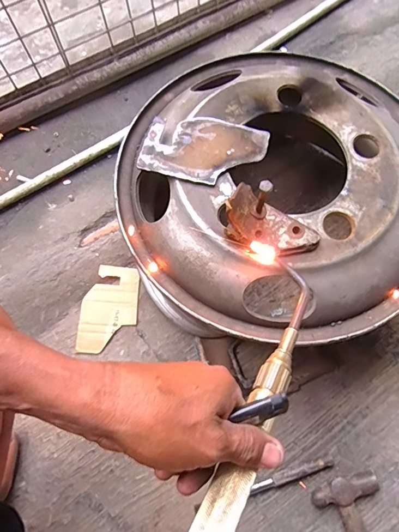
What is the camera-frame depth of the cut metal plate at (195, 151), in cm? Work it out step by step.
Opposite edges: (148, 130), (263, 158)
Physical size across the line of sight ~ 14.6 cm
Size in pixels = sqrt((263 - 148)**2 + (158 - 130)**2) = 118 px
Focal length ~ 370 px
Distance = focal length * physical size / size in pixels = 370 * 14.6 / 118 = 45.8 cm
